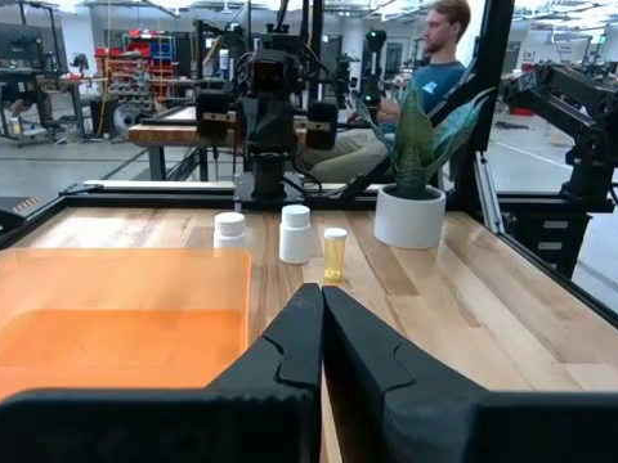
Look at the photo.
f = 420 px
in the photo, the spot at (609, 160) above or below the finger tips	above
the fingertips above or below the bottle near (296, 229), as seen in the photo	below
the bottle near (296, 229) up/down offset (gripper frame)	down: 12 cm
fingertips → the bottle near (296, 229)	44 cm
